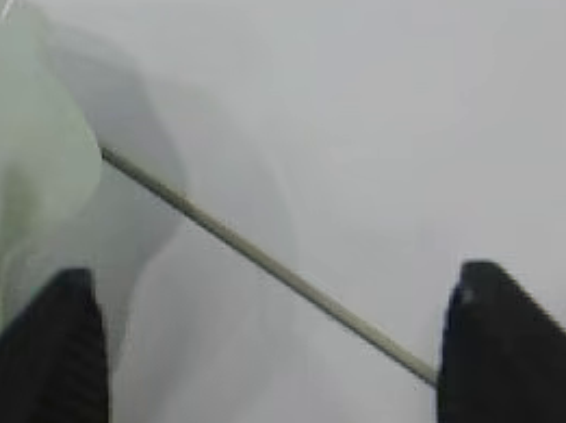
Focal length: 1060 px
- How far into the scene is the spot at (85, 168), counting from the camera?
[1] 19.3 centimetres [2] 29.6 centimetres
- [2]
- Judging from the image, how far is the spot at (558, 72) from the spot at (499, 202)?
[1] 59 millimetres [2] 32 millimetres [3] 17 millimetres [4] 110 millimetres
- [1]
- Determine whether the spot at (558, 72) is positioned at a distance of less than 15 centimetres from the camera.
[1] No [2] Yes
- [1]
